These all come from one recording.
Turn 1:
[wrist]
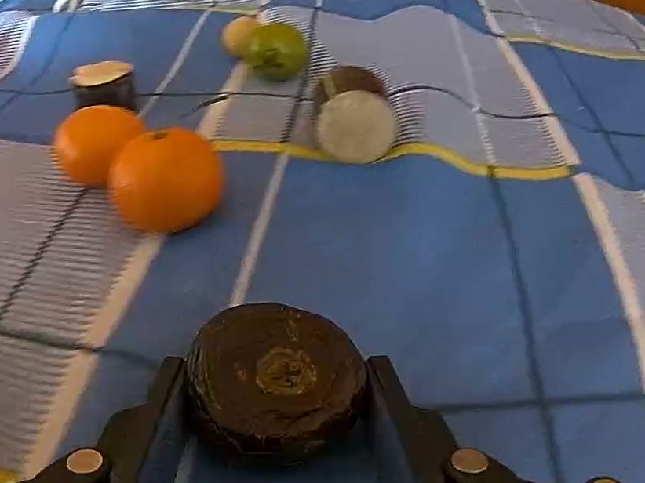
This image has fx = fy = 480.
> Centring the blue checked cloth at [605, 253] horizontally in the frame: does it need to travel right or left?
Left
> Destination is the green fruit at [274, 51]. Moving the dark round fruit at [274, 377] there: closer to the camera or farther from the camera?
Farther
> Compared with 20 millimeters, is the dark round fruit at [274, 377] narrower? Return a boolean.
False
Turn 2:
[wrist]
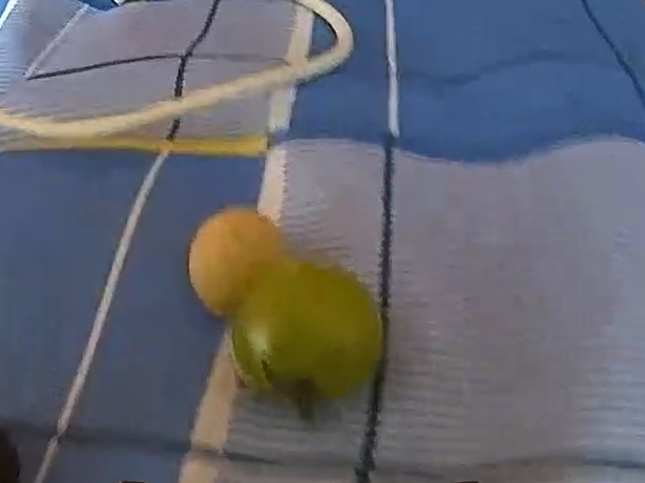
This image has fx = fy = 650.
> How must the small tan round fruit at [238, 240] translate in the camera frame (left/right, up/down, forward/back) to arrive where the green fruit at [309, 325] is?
Right by 17 millimeters, down by 21 millimeters, back by 25 millimeters
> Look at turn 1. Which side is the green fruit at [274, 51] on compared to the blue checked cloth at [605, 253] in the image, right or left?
Left
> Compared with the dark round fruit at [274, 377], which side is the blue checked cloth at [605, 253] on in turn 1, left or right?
Right
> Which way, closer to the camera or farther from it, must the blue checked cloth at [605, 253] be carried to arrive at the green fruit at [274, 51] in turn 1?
Farther
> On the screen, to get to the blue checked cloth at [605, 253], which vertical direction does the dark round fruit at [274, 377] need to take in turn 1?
Up
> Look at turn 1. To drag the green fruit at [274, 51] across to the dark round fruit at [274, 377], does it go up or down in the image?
Down
